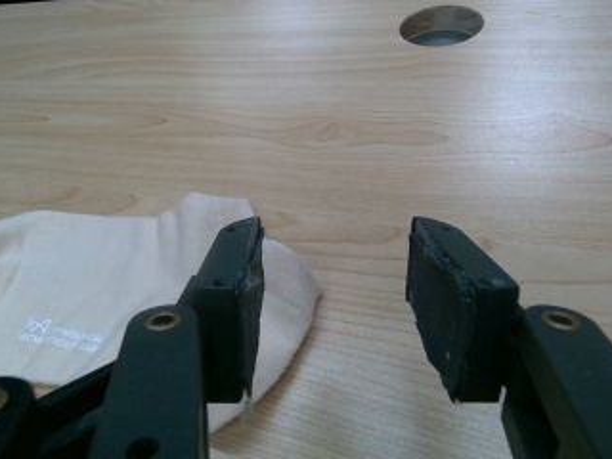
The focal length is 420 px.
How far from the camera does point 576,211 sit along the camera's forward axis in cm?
15.8

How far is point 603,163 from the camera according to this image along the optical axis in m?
0.169

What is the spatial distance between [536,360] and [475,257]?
20 mm

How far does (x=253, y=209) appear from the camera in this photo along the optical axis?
0.630ft

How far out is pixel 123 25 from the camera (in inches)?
14.11

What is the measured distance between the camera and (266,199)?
194 mm

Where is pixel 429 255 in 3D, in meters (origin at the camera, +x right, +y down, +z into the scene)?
(0.023, 0.005, 0.079)

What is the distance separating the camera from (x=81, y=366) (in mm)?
160

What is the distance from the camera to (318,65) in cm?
25.7

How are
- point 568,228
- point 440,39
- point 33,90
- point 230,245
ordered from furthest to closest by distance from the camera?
point 33,90 → point 440,39 → point 568,228 → point 230,245

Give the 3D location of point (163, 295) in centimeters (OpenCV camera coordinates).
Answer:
(-5.9, 2.7, 17.2)

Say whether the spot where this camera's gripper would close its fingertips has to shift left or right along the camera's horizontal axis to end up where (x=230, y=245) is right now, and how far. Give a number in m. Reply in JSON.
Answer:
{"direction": "left", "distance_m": 0.024}

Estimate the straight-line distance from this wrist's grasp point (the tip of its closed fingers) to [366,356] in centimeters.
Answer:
4.7

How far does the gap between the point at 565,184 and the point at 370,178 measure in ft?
0.257

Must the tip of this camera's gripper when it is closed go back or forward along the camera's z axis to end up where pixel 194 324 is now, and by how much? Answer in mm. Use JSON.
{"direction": "back", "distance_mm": 47}

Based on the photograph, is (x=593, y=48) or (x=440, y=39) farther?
(x=440, y=39)

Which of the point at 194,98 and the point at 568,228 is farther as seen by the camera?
the point at 194,98

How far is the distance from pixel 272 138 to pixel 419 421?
0.502ft

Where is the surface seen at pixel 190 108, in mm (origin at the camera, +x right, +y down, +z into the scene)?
(-72, -75, 256)

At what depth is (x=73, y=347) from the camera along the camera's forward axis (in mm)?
165

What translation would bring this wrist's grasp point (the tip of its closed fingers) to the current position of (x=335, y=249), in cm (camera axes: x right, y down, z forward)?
(0.4, 0.2, 5.7)

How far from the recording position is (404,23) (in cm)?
26.8

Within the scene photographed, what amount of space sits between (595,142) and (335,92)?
0.421 ft

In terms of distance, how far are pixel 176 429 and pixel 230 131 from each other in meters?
0.203

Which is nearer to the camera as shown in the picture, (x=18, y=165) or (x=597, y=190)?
(x=597, y=190)

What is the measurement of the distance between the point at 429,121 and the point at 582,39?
10.1 cm

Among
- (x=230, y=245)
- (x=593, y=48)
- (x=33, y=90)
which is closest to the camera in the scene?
(x=230, y=245)
